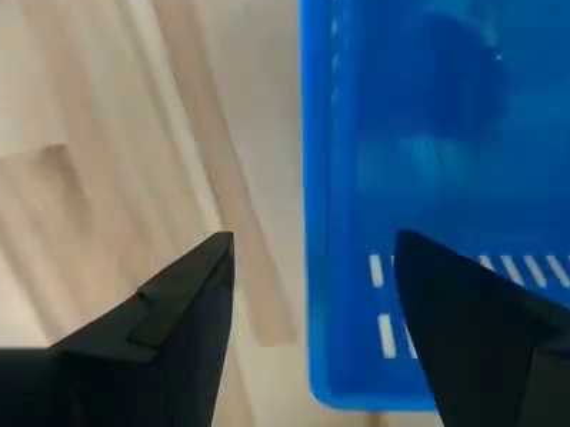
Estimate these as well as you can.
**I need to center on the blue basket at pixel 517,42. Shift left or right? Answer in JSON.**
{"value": "right"}

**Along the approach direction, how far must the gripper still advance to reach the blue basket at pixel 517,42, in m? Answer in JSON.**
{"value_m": 0.042}

